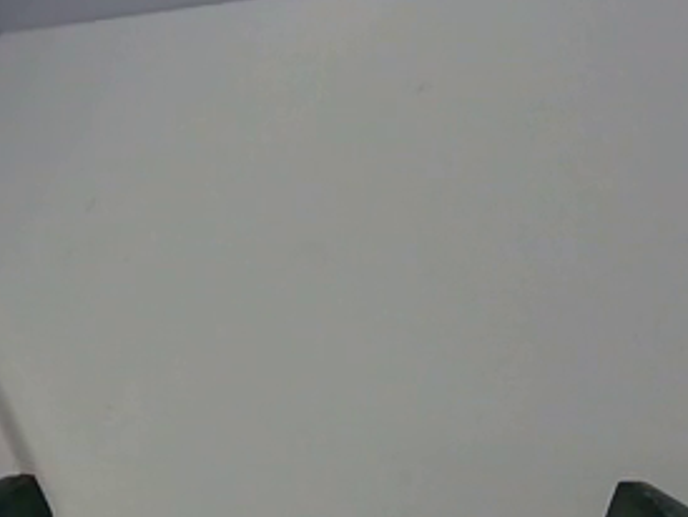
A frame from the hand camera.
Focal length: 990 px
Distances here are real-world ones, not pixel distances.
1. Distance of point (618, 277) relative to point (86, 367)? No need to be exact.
approx. 0.38 m
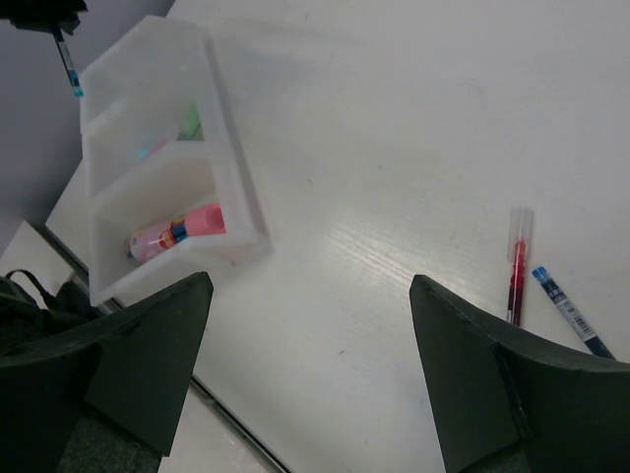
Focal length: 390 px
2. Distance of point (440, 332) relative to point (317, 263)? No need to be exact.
approx. 0.27 m
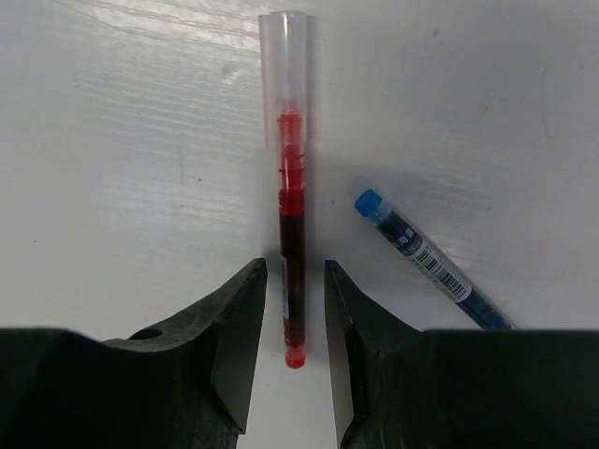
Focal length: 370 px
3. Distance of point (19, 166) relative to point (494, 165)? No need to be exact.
approx. 0.18 m
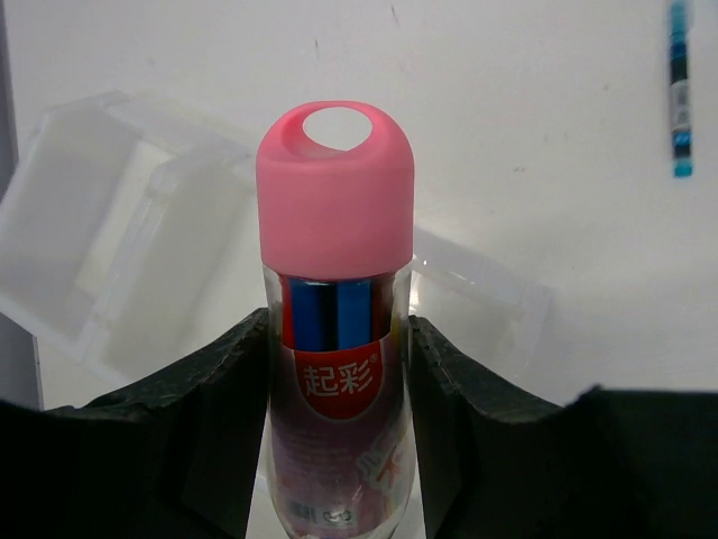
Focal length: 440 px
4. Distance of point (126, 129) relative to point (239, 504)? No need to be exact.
approx. 0.35 m
